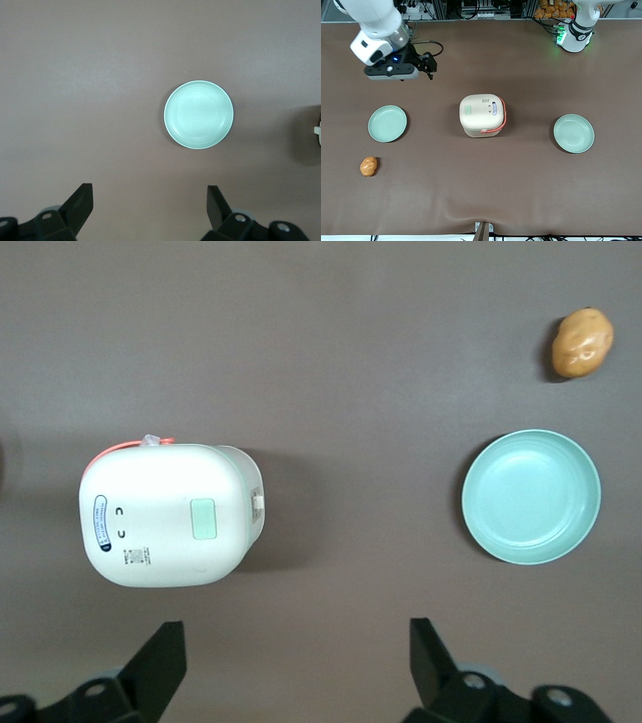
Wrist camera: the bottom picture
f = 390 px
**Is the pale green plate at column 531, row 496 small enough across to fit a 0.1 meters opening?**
nope

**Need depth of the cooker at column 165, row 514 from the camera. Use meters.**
about 0.417 meters

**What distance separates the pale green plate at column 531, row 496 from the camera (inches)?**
about 22.6 inches

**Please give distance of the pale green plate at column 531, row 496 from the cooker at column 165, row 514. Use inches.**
about 19.8 inches

